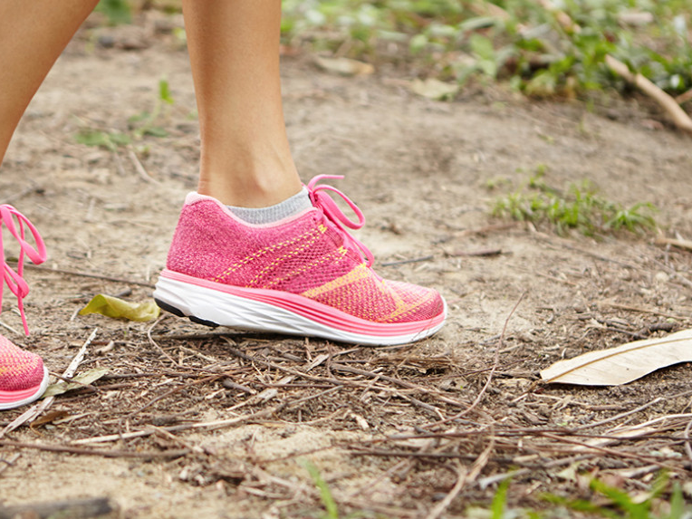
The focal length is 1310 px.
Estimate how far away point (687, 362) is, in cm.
117.8
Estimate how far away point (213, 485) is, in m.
0.97
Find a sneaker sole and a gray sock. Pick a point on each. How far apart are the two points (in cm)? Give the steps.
Sneaker sole: at (278, 312), depth ≈ 121.6 cm
Gray sock: at (273, 210), depth ≈ 122.1 cm
Difference across the image ≈ 9.6 cm
Depth difference = 122.1 - 121.6 = 0.5 cm
Total distance = √(difference across the image² + depth difference²) = √(9.6² + 0.5²) = 9.6 cm
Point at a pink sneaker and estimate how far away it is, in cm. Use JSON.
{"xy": [291, 277], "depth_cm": 121.7}
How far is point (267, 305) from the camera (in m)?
1.21
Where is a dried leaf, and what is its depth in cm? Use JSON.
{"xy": [636, 358], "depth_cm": 117.8}
